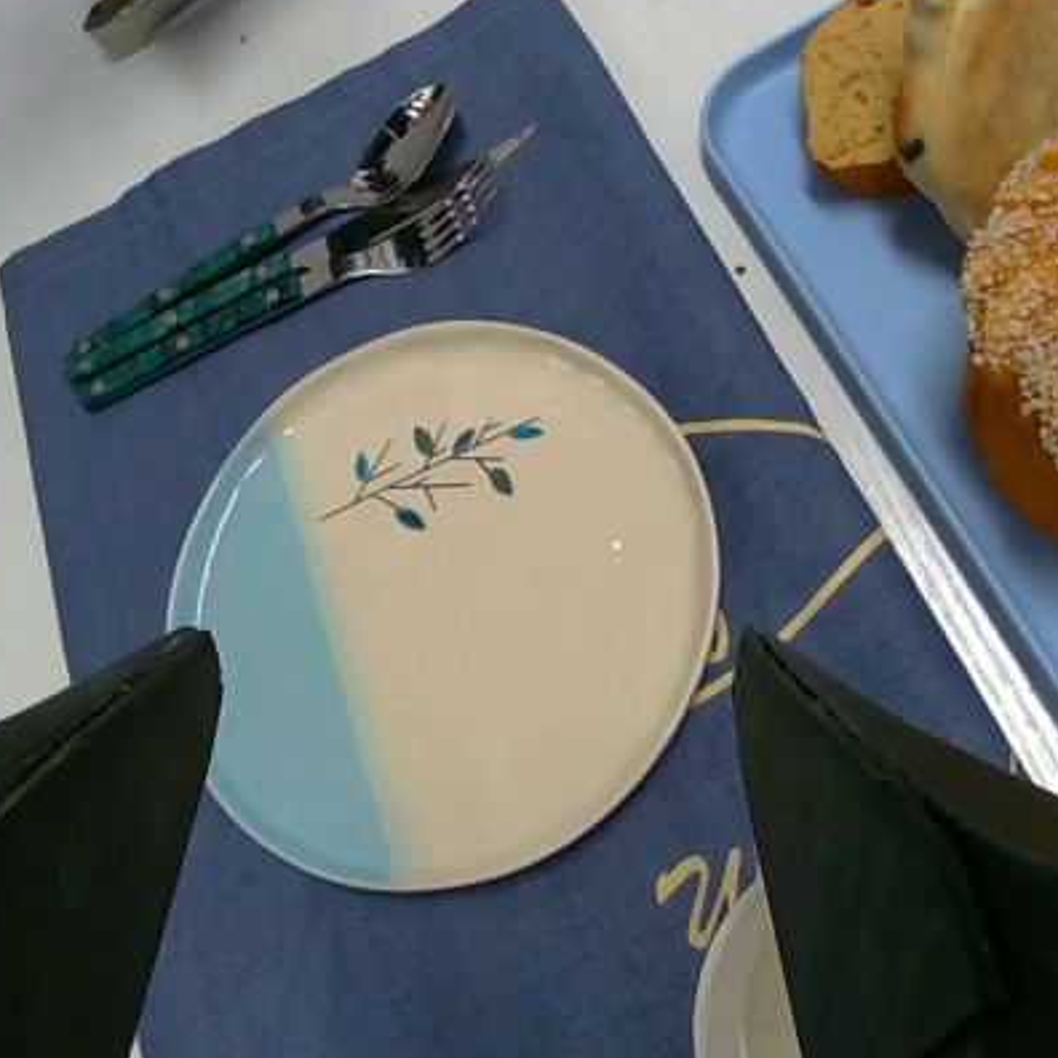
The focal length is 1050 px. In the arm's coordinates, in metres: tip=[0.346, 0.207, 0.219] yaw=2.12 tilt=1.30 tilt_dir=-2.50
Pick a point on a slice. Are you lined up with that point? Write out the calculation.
Slice: pixel (853, 54)
Where the gripper would land if lowered straight down: (685, 831)
Offset right in the picture ≈ 0.080 m
Offset up in the picture ≈ 0.264 m
Picture right, in the arm's axes = (cos(yaw), sin(yaw)) = (cos(2.12), sin(2.12)) = (-0.522, 0.853)
Picture up, in the arm's axes = (-sin(yaw), cos(yaw)) = (-0.853, -0.522)
Move = offset right × picture right + offset up × picture up = 0.080 × (-0.522, 0.853) + 0.264 × (-0.853, -0.522) = (-0.267, -0.070) m
New position = tip + move = (0.346, 0.207) + (-0.267, -0.070) = (0.079, 0.137) m
Distance to move = √((-0.267)² + (-0.070)²) = 0.276 m
Lined up (within 0.02 m)? 0.276 ≥ 0.02, so no
